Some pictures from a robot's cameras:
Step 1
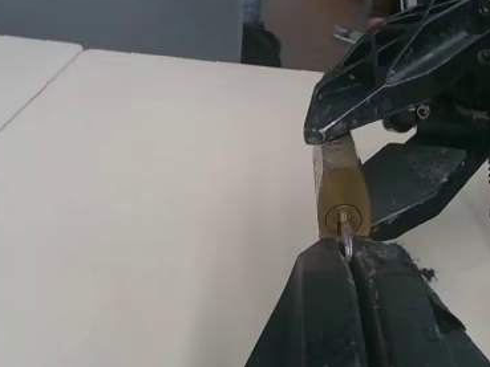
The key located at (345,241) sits 93 millimetres from the camera.
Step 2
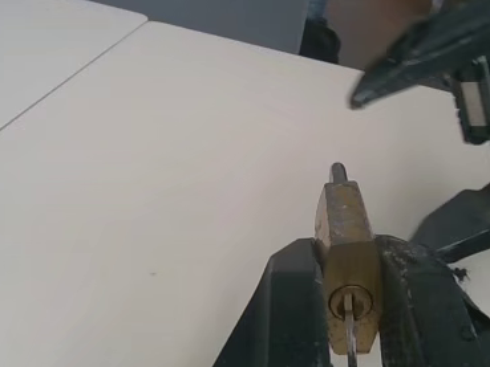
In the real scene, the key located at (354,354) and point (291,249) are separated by 22 millimetres, point to point.
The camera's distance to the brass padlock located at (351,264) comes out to 90 millimetres.
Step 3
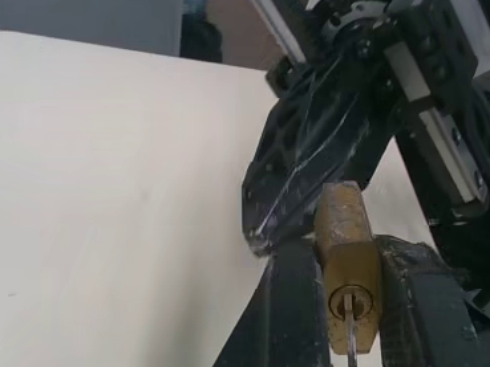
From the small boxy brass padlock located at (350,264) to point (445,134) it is 82 millimetres.
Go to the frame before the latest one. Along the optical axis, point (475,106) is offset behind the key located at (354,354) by 89 millimetres.
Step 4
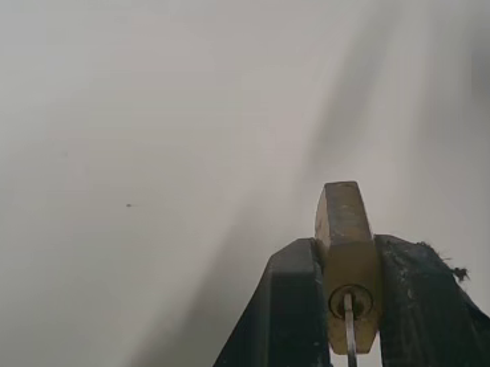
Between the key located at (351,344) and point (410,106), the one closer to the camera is the key located at (351,344).
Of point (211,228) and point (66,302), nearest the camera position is point (66,302).
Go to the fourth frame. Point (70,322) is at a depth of 127 millimetres.
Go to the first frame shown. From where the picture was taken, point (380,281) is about 73 millimetres away.
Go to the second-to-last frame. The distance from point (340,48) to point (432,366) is 114 millimetres.
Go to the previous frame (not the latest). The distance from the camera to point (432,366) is 59 millimetres.
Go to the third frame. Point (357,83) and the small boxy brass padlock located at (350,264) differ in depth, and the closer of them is the small boxy brass padlock located at (350,264).
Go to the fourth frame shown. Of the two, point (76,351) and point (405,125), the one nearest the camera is point (76,351).
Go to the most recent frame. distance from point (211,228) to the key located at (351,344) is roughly 76 millimetres
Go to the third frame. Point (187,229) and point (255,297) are 242 millimetres apart.
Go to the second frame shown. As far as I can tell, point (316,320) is 70 millimetres from the camera.
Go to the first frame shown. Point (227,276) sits 278 millimetres from the camera.
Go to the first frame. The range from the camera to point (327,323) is 66 millimetres.
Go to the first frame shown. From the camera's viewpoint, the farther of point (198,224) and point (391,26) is point (198,224).
